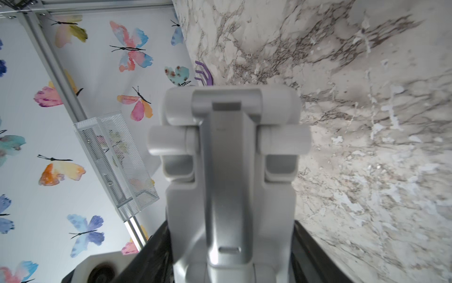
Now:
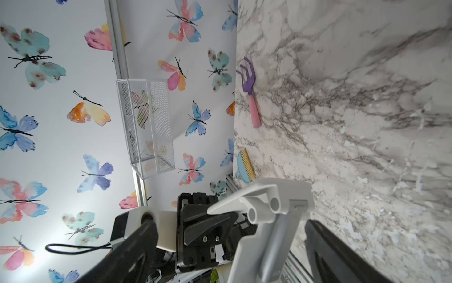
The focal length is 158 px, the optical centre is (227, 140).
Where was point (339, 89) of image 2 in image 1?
[279, 50]
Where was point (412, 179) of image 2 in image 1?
[385, 116]
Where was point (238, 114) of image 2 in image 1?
hidden
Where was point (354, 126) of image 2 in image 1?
[307, 83]
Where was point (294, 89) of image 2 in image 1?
[244, 72]
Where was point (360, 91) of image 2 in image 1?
[298, 42]
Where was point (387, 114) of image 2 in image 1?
[331, 53]
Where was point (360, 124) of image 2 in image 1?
[311, 78]
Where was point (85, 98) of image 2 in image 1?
[52, 159]
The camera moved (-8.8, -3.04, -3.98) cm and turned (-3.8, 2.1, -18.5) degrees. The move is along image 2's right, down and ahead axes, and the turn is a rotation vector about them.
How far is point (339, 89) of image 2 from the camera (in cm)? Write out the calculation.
Match in image 1: (279, 50)
Lens distortion: small, but non-square pixels can throw off triangulation
Estimated depth ≈ 28.2 cm
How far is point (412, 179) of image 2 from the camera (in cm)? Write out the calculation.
Match in image 1: (385, 116)
Lens distortion: small
With the camera's turn undone = (385, 116) rotated by (3.8, -2.1, 18.5) degrees = (375, 155)
Parallax in x = 375 − 412 = -37 px
Pixels from centre = 375 − 227 = 148 px
Depth = (focal length × move right − pixels from centre × move ahead) ÷ parallax = (158 × (-8.8) − 148 × (-3.98)) ÷ (-37) = (-1390.4 − (-589.04)) ÷ (-37) = -801.36 ÷ (-37) = 21.7 cm
